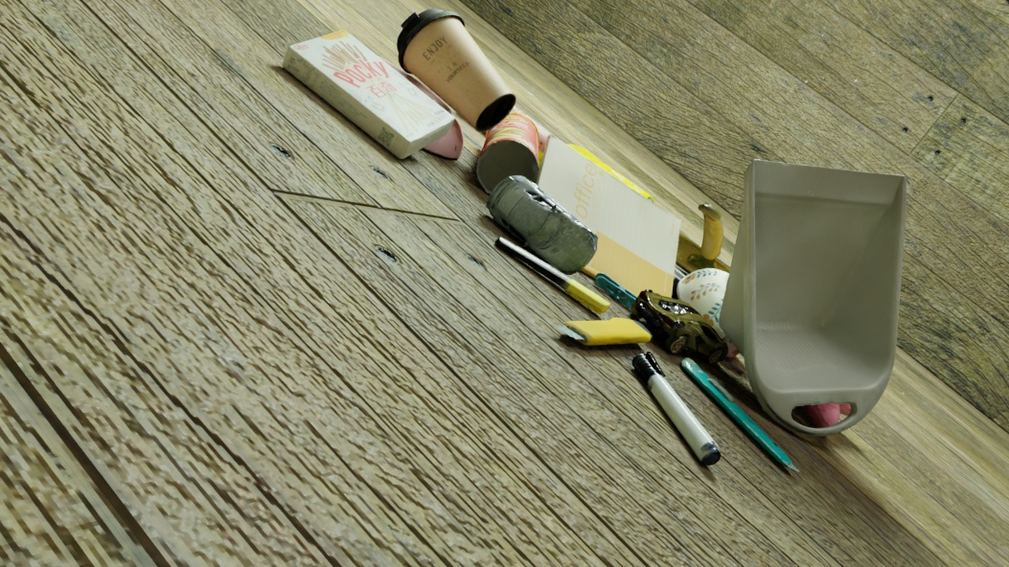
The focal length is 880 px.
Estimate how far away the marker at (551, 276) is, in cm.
82.7
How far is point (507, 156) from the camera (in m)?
1.030
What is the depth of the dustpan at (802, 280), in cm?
94.7
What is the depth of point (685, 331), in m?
0.921
